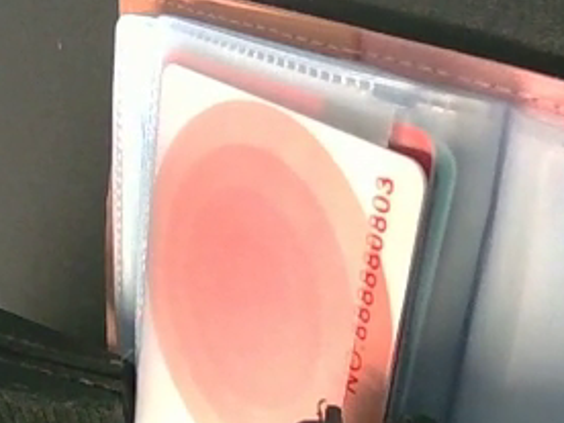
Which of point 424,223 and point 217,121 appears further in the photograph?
point 217,121

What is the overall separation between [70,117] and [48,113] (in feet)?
0.04

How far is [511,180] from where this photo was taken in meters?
0.08

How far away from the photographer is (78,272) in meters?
0.18

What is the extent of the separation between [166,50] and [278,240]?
37 mm

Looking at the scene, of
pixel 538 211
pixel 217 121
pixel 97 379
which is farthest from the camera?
pixel 97 379

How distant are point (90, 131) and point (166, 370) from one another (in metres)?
0.07

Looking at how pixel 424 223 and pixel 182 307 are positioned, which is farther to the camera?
pixel 182 307

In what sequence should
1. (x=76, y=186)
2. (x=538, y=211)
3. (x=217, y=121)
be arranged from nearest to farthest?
(x=538, y=211) → (x=217, y=121) → (x=76, y=186)

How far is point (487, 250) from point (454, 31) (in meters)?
0.03

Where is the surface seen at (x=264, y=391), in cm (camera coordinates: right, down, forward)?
(-0.2, 2.4, 10.9)

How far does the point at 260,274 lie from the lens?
0.349 ft

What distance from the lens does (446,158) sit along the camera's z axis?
0.08m

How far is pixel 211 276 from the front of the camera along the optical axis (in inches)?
4.56

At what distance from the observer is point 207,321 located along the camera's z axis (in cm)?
11.8

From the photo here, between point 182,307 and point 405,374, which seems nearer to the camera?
point 405,374

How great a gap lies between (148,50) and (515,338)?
7.2 centimetres

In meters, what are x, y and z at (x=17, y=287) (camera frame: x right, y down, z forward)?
(-0.068, 0.019, 0.214)

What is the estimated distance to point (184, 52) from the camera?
0.383ft

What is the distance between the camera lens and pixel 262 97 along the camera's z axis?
0.339ft

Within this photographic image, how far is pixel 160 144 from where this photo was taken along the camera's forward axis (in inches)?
4.81

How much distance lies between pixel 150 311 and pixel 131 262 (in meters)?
0.01

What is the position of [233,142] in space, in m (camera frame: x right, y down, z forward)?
(-0.006, -0.009, 0.108)
